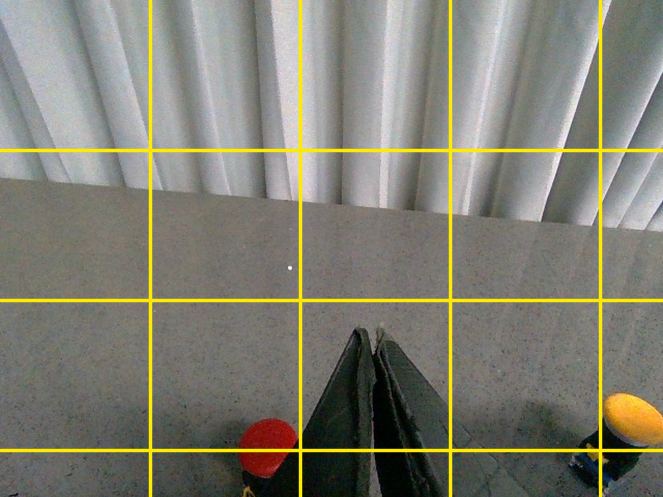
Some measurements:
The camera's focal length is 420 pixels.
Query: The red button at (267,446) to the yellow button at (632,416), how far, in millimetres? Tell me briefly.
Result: 243 mm or so.
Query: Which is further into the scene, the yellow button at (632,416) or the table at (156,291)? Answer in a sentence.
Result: The table is deeper.
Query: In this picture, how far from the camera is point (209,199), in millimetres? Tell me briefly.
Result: Around 739 mm.
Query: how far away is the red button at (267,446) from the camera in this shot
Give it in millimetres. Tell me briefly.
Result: Close to 237 mm.
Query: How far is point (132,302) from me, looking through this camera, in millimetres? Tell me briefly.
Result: Close to 483 mm.
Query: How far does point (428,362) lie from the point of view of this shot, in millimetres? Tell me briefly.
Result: Roughly 410 mm.
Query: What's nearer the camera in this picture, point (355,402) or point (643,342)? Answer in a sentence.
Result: That would be point (355,402).
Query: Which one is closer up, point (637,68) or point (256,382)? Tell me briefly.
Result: Closer: point (256,382)
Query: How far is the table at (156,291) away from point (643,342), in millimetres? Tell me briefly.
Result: About 554 mm apart.
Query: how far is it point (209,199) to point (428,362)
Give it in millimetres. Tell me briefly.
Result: Roughly 499 mm.
